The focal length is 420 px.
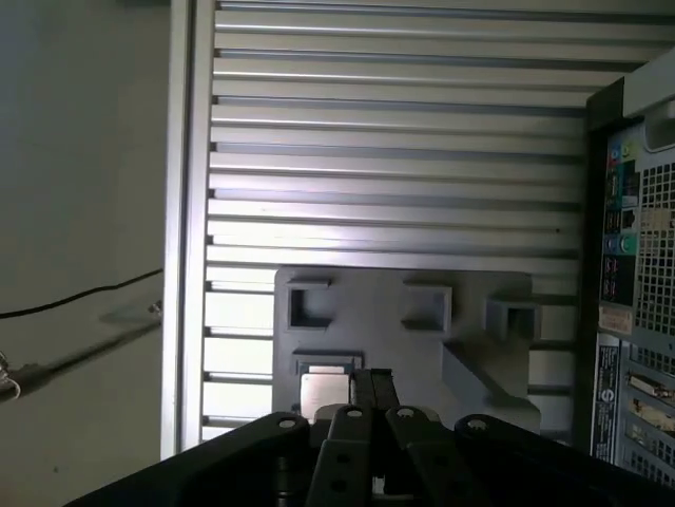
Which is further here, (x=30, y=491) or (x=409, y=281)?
(x=30, y=491)

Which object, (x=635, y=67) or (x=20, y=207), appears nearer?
(x=635, y=67)

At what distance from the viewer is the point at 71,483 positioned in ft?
4.081

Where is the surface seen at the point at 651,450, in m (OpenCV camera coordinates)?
(0.223, 0.137, 0.294)

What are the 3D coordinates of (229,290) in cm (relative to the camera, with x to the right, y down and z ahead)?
(-9.5, 2.8, 36.2)

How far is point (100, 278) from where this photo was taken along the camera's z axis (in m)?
1.207

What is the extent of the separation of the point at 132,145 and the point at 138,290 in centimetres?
42.1

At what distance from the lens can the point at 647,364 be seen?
0.295m

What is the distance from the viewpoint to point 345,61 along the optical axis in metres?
0.351

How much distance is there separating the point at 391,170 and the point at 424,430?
10.85 inches

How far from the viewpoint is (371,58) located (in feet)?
1.151

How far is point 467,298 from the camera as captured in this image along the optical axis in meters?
0.351

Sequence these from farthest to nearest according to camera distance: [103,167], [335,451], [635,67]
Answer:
[103,167] → [635,67] → [335,451]

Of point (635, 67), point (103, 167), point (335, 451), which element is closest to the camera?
point (335, 451)

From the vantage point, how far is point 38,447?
1236 millimetres

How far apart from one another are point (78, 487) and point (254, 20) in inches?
57.10

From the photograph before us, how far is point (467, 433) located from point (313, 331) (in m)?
0.253

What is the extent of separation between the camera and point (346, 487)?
80 millimetres

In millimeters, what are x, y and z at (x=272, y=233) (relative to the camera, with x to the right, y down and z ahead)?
(-57, -21, 358)

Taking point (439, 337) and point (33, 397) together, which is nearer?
point (439, 337)

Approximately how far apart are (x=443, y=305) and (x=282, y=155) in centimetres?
18.2

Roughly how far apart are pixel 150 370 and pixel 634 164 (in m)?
1.260

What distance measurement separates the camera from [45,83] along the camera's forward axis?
119.3cm
